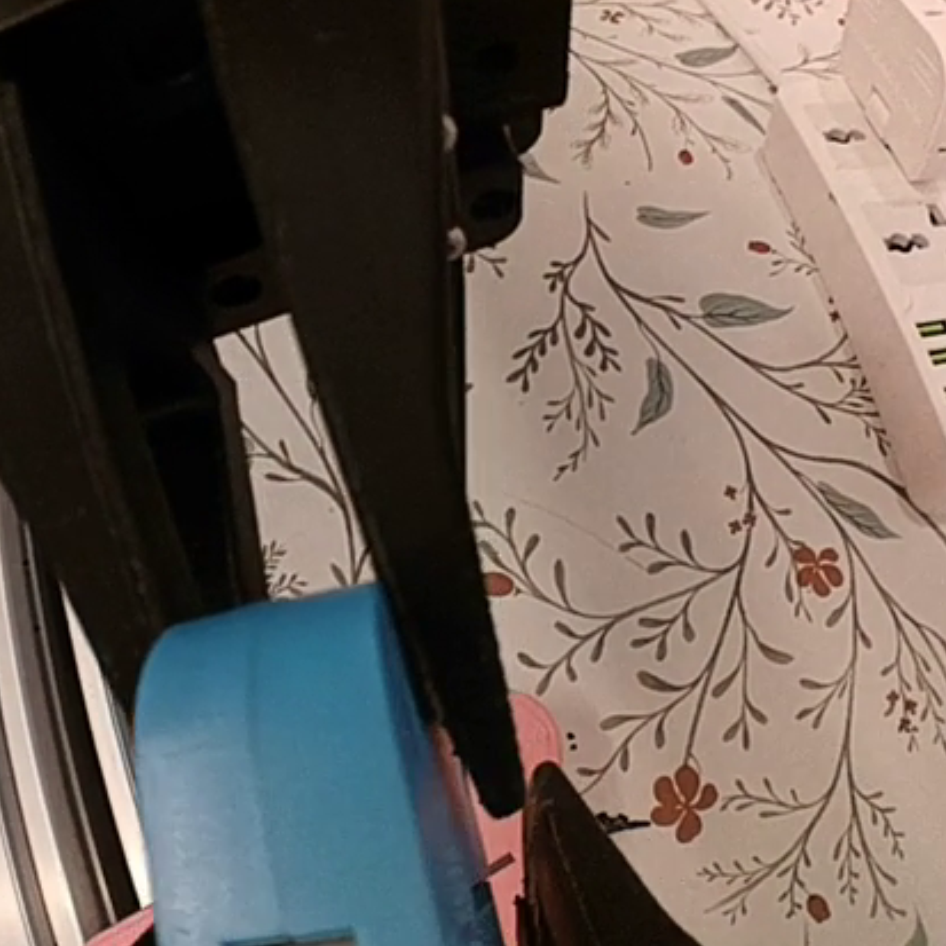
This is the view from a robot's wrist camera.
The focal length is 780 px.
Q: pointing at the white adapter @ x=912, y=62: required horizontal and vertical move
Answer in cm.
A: right 15.8 centimetres / up 10.1 centimetres
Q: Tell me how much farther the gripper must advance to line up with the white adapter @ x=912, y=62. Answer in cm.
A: ~15.0 centimetres
